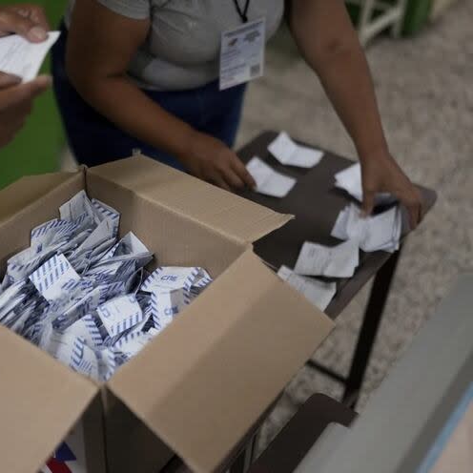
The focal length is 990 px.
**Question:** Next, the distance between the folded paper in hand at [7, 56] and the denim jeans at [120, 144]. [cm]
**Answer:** Approximately 67.8 cm

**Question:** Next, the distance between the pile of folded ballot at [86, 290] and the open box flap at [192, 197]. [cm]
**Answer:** Approximately 21.7 cm

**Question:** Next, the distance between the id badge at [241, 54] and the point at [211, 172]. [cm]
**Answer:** Approximately 24.6 cm

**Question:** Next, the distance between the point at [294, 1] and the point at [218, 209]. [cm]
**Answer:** Approximately 69.6 cm

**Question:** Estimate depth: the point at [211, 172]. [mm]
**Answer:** Approximately 1840 mm

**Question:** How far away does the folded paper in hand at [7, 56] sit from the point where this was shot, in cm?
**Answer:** Approximately 139.2 cm

